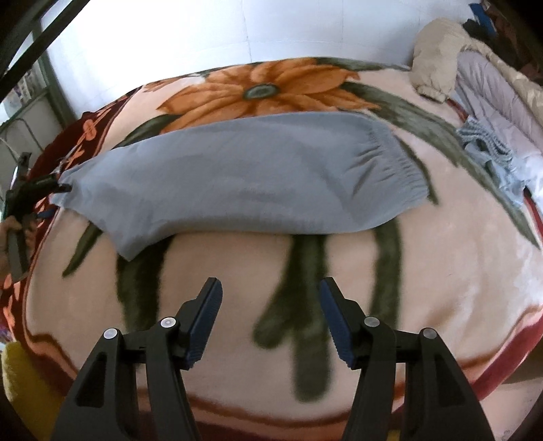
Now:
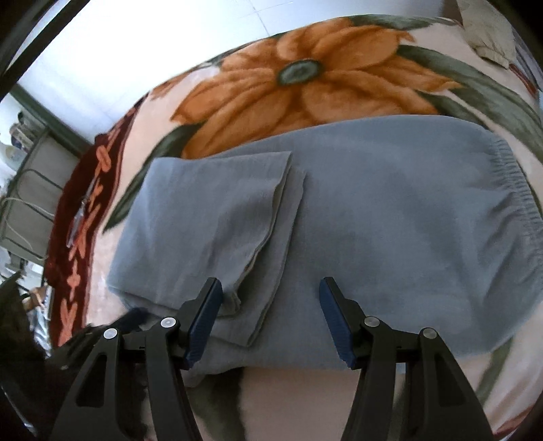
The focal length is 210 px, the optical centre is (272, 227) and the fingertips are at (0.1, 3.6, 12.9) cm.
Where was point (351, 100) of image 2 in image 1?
[288, 111]
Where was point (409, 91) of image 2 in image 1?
[333, 107]
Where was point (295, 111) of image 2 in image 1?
[248, 114]
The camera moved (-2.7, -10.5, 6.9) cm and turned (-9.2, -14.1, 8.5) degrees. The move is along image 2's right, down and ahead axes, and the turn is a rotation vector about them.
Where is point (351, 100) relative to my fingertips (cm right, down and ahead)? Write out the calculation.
In image 1: (288, 111)
Lens distortion: significant, but it mostly cancels in the depth
Without the rotation = (288, 111) rotated by (9.2, 14.1, -8.5) degrees = (324, 50)
Parallax in y = 50 - 100 = -50 px
Pixels from centre = 50 - 227 = -177 px
Depth = (focal length * move down - pixels from centre * move ahead) / parallax = (210 * (-10.5) - (-177) * 6.9) / (-50) = (-2205 - (-1221.3)) / (-50) = -983.7 / (-50) = 19.7 cm
Right of the camera ~ 9.1 cm
Down from the camera ~ -14.7 cm
From the fingertips = (right, down, depth) - fingertips = (9.1, -14.7, 19.7) - (0.1, 3.6, 12.9) = (9.0, -18.3, 6.8) cm
Would closing now pinch that exact spot? no
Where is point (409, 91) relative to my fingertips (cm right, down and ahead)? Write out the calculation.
In image 1: (333, 107)
Lens distortion: too large to triangulate
Estimated depth ~ 16.7 cm
Right of the camera ~ 16.2 cm
Down from the camera ~ -16.2 cm
From the fingertips = (right, down, depth) - fingertips = (16.2, -16.2, 16.7) - (0.1, 3.6, 12.9) = (16.1, -19.8, 3.8) cm
Would closing now pinch that exact spot? no
